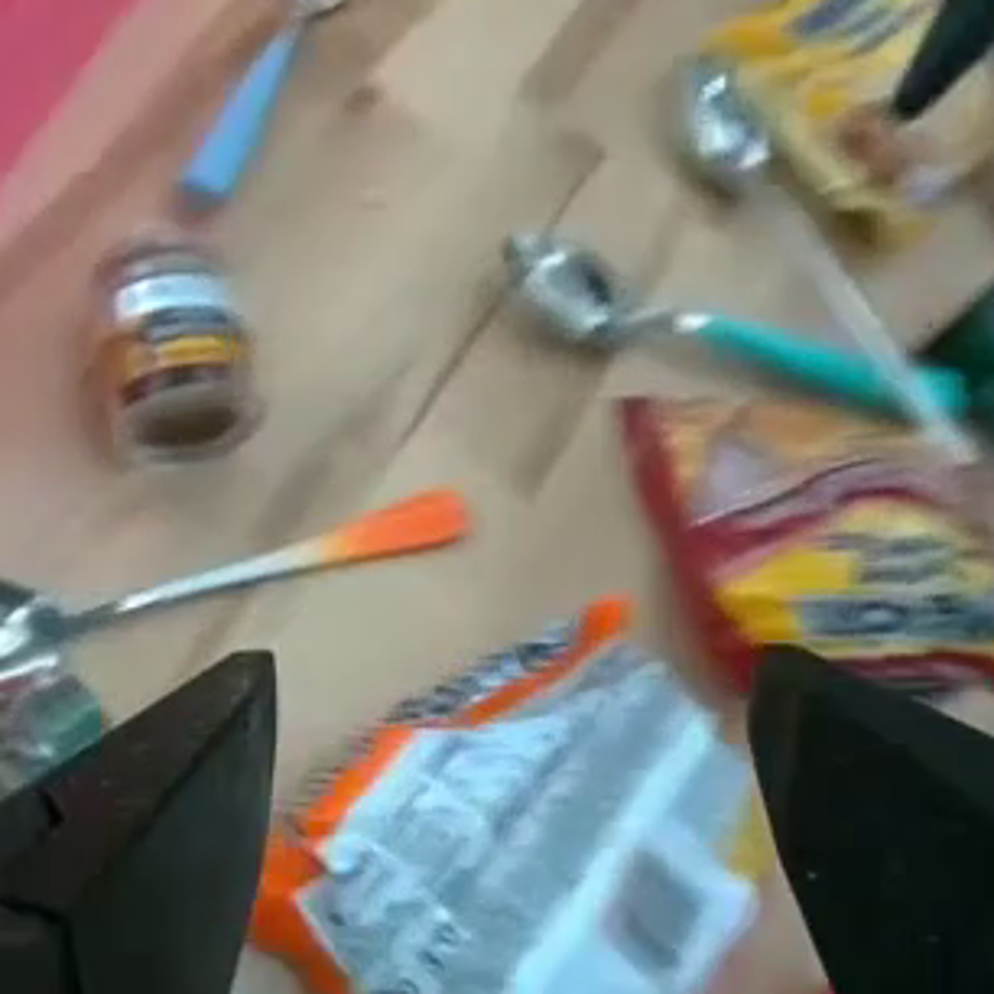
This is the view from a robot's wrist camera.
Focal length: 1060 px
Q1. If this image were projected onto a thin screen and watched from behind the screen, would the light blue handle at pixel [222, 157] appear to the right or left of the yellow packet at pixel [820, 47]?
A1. right

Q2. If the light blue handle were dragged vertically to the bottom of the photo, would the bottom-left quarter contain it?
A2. yes

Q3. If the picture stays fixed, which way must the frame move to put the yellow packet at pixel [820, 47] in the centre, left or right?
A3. right

